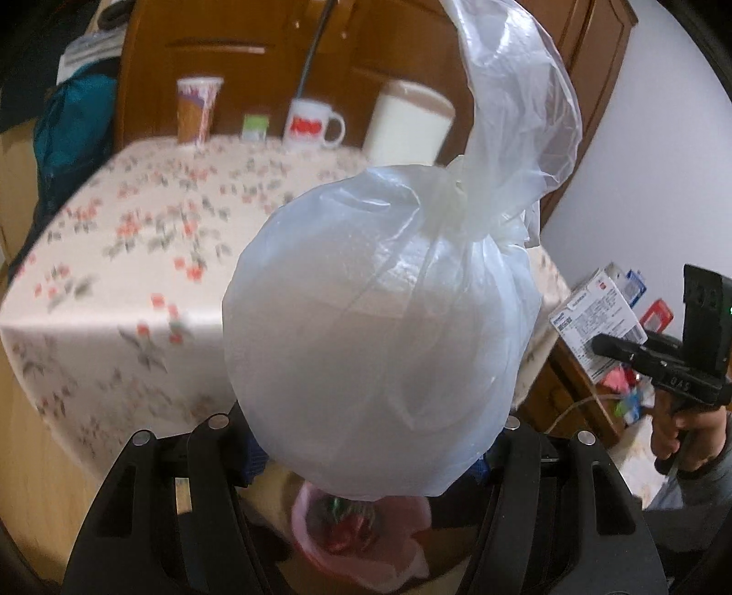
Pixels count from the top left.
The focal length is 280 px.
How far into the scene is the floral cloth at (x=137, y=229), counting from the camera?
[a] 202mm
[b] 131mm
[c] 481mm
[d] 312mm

[a]

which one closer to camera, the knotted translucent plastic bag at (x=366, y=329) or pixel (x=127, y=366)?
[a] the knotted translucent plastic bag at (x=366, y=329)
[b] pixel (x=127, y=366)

[a]

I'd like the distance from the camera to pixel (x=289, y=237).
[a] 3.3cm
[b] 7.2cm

[b]

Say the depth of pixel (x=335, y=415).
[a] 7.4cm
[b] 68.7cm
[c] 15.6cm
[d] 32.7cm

[a]

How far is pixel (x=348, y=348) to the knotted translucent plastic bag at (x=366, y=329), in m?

0.007m

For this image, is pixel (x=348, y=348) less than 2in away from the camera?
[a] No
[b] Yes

[a]

